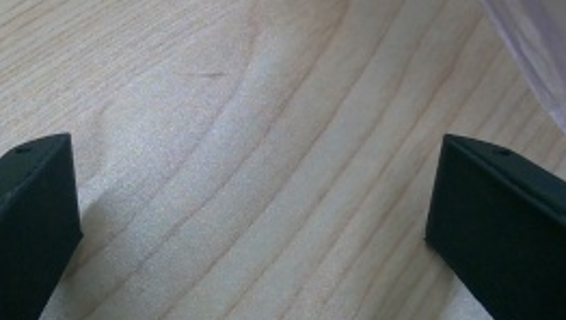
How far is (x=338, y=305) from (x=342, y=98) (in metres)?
0.05

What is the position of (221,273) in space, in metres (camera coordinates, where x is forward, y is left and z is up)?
(0.098, 0.013, -0.024)

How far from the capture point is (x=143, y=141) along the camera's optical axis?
0.356ft

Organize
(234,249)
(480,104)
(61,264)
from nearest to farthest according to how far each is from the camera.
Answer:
(61,264) → (234,249) → (480,104)

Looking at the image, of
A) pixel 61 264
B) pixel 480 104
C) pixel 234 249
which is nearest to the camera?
pixel 61 264

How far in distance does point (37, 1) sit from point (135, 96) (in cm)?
4.4

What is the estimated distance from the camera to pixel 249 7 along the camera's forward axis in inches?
5.14

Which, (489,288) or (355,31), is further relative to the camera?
(355,31)

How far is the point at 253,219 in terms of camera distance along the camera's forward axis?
104 mm

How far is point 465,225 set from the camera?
8.6 cm

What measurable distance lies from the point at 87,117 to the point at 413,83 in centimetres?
8.3

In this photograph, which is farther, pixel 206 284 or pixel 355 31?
pixel 355 31

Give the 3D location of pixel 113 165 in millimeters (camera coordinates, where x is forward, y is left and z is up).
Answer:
(105, 40, -1)

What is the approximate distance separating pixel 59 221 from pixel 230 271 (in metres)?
0.04

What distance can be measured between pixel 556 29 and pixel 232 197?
9.0cm

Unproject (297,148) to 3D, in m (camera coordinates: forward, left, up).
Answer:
(0.113, -0.003, 0.003)

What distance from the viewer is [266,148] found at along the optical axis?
0.368 ft

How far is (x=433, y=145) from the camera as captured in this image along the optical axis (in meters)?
0.12

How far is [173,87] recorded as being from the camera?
0.12 meters

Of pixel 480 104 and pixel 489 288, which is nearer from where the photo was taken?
pixel 489 288

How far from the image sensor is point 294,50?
4.95 inches

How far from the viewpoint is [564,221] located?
0.222 feet

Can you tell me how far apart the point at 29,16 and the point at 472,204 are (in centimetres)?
11.8
